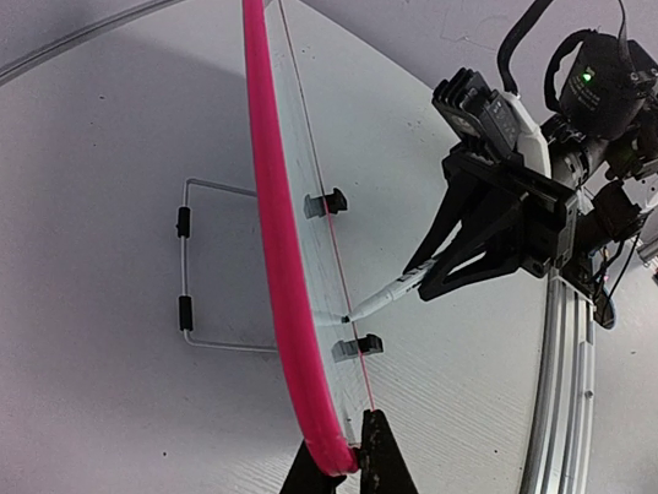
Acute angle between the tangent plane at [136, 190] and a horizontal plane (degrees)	0
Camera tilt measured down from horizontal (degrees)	50
